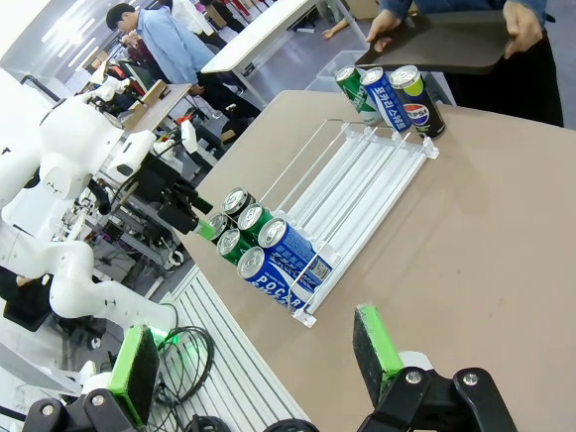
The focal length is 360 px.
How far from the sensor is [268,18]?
6.795 feet

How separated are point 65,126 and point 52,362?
11.472ft

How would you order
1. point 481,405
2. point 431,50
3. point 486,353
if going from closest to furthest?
point 481,405, point 486,353, point 431,50

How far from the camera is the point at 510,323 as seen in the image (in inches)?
14.61

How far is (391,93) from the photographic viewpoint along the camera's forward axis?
0.627 meters

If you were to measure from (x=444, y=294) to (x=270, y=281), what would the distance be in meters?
0.248

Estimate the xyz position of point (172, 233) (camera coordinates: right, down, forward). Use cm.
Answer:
(-93.9, 13.8, 282.9)

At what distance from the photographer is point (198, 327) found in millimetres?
954

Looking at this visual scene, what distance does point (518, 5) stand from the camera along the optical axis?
50.6 centimetres

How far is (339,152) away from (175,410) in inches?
30.33

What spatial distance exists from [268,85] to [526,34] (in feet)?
11.098

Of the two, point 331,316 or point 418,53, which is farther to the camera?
point 418,53

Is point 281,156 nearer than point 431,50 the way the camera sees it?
No

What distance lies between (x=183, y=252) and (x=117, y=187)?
7.956ft

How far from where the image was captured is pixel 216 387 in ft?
2.623

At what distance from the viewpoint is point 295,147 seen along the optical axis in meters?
0.911

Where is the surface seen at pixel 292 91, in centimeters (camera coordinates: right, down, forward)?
(1.7, -40.4, 112.9)

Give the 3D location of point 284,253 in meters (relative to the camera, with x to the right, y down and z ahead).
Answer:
(-0.006, 0.053, 0.517)

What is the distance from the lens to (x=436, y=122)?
0.599m

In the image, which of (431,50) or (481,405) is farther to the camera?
(431,50)

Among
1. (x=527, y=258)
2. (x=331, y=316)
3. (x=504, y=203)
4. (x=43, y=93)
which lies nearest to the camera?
(x=527, y=258)

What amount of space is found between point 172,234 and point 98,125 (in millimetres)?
2443

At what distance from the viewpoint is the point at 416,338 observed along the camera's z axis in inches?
17.42
